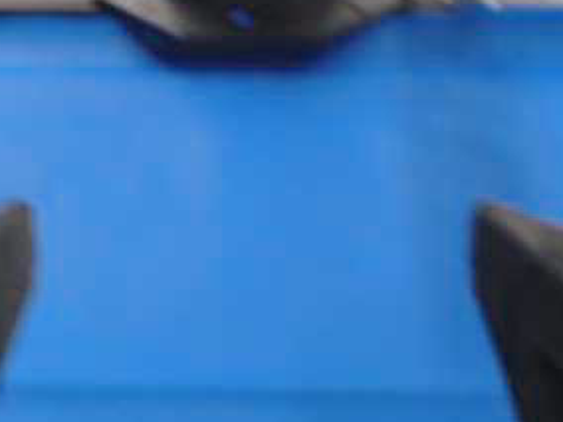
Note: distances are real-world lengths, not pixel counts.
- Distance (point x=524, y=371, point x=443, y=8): 60.4 cm.
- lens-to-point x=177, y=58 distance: 70.1 cm.
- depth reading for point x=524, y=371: 14.6 cm.
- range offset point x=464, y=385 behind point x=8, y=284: 35.5 cm.
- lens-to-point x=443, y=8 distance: 73.1 cm.
